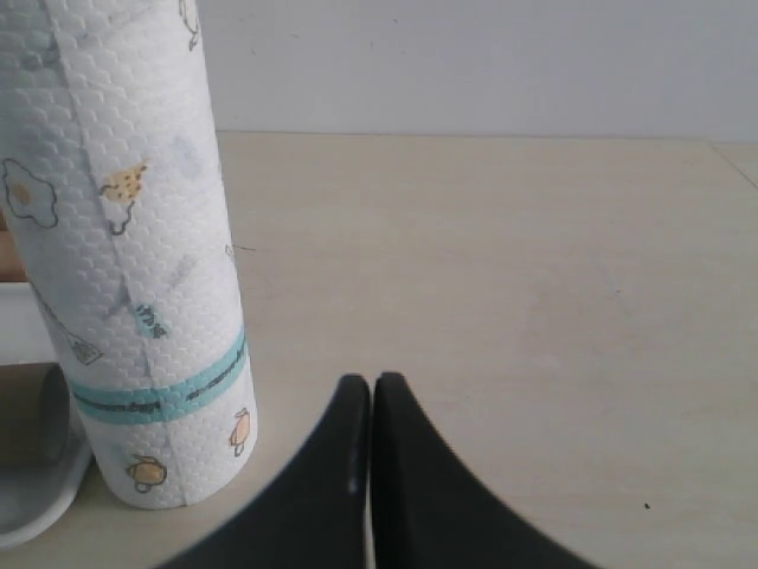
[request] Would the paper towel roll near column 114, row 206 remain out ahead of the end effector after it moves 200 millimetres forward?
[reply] No.
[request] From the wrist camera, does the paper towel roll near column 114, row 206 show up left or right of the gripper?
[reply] Left.
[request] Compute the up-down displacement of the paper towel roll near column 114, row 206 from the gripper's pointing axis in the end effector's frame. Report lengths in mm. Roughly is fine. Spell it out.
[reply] Up nineteen millimetres.
